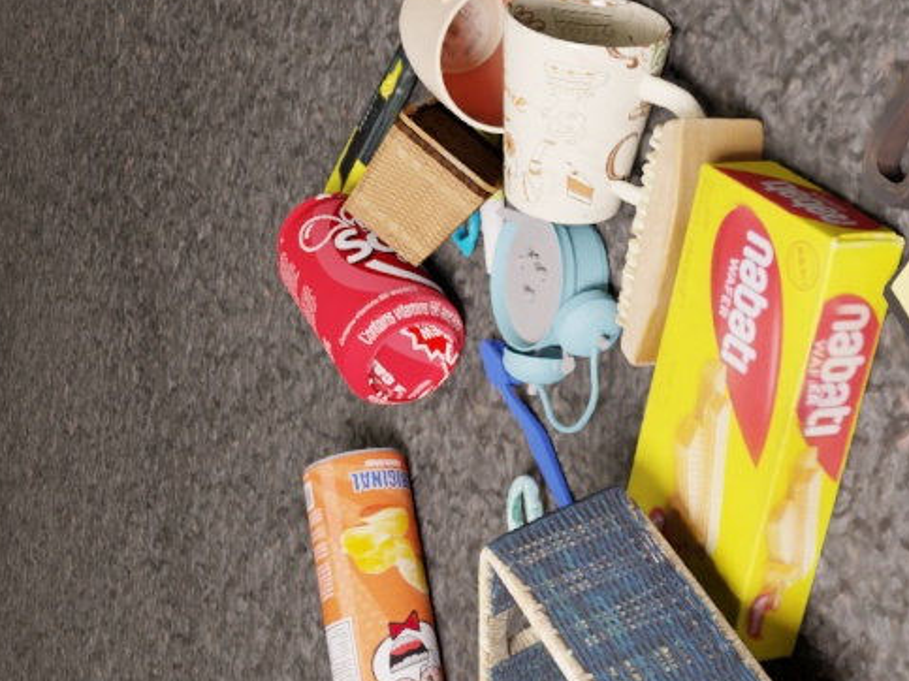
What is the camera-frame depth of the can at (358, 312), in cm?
103.1
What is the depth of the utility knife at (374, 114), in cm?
109.2
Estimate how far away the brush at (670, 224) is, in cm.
78.4
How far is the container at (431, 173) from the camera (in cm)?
90.8
